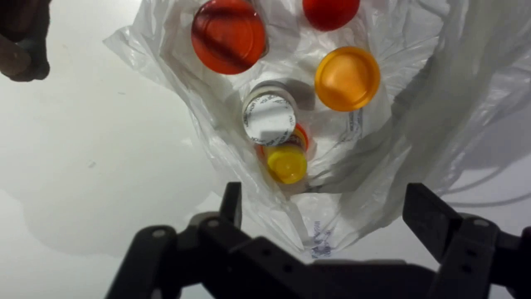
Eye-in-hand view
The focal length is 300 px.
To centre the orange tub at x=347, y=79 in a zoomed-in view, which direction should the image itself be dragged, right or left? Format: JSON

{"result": "left"}

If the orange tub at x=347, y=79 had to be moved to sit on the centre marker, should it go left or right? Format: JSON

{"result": "left"}

